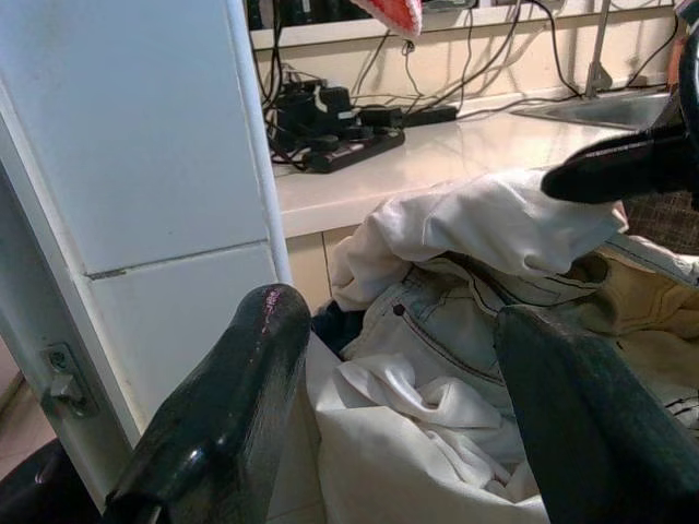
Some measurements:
(1) Is the distance from the camera to the clothes located at (437, 326) greater than the distance to the spot at pixel (451, 86)? Answer in JSON.
Solution: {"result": false}
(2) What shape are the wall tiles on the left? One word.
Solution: Rectangular
(3) Find the real distance, not the image one, between the clothes located at (437, 326) and the spot at pixel (394, 391). (Unit: m) Answer in JSON.
Solution: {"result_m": 0.060}
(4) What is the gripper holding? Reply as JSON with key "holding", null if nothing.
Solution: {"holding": null}
(5) Which sits further from the lens, the spot at pixel (63, 24) or the spot at pixel (460, 361)? Answer in JSON.
Solution: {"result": "spot at pixel (460, 361)"}
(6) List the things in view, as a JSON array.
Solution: ["clothes", "countertop", "power strip with plugs", "cables", "sink", "tiled wall", "door frame", "gripper fingers"]
